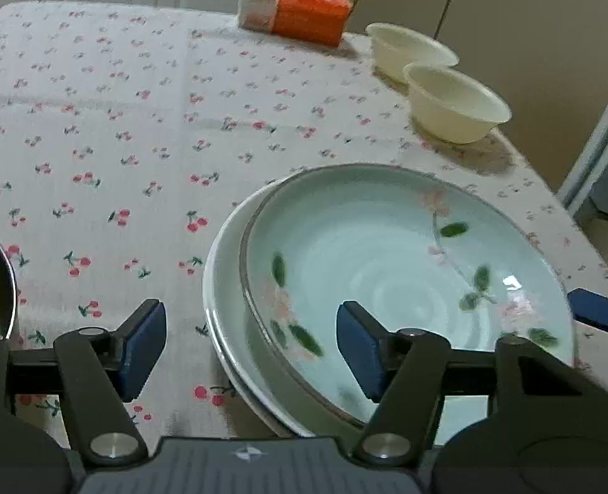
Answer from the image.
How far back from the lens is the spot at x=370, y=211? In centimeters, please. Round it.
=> 25 centimetres
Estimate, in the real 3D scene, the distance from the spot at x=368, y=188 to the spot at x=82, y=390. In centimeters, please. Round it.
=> 20 centimetres
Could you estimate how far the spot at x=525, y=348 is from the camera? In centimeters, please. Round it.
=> 9 centimetres
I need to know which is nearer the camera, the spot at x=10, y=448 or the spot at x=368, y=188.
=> the spot at x=10, y=448
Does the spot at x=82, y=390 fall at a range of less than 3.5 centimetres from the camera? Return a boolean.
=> false
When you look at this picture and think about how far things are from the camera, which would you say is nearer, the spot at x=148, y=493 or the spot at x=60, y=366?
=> the spot at x=148, y=493
